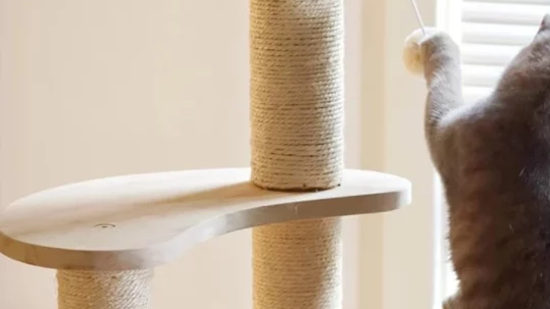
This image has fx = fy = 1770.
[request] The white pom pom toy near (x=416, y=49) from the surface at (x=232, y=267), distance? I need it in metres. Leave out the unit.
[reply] 0.37
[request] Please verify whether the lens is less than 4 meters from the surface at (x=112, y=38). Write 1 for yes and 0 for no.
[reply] 1
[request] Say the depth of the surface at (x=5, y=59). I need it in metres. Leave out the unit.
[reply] 1.86
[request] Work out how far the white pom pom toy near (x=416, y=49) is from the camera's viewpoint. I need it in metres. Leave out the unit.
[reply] 1.66
